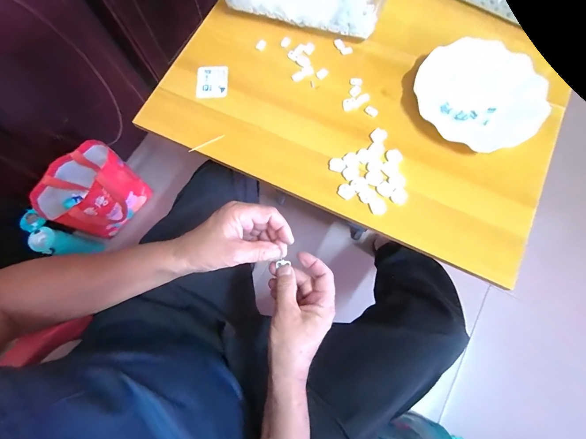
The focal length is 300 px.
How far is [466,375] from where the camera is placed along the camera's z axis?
1674 mm

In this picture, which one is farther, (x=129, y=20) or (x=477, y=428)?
(x=477, y=428)

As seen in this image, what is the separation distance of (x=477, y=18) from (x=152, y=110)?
577 mm

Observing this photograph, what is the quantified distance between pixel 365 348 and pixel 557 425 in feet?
4.59

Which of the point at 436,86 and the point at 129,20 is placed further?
the point at 129,20

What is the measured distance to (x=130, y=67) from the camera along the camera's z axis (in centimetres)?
85.4

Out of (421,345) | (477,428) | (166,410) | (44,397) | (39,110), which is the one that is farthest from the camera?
(477,428)

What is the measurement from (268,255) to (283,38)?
0.38 meters

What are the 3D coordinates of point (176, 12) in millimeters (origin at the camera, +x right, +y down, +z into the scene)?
(-322, -572, 813)

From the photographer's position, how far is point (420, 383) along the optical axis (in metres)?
0.41

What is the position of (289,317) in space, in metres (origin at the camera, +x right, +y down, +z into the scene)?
(-0.004, 0.107, 0.321)

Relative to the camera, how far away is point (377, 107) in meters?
0.46

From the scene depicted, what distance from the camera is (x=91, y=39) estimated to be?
2.433 ft

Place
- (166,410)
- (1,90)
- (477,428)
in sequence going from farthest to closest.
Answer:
(477,428) → (1,90) → (166,410)

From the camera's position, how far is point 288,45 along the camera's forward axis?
1.623 ft

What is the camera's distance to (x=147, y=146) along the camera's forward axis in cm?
103.7

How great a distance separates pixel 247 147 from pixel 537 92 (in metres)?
0.44

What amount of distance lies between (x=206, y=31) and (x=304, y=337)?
0.52m

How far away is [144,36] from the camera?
0.82 meters

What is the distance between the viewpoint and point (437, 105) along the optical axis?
17.60 inches

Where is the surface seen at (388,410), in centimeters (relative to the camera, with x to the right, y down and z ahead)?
(12.9, 25.9, 40.0)

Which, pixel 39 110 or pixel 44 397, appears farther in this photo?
pixel 39 110

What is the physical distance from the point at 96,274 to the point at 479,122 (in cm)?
55.0
